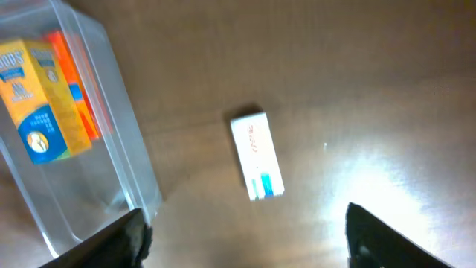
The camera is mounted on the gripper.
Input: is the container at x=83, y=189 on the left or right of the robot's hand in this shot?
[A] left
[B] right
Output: A
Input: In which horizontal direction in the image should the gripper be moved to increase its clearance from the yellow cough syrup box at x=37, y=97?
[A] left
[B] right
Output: B
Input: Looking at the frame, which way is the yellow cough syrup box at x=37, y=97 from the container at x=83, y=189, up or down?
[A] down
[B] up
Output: B
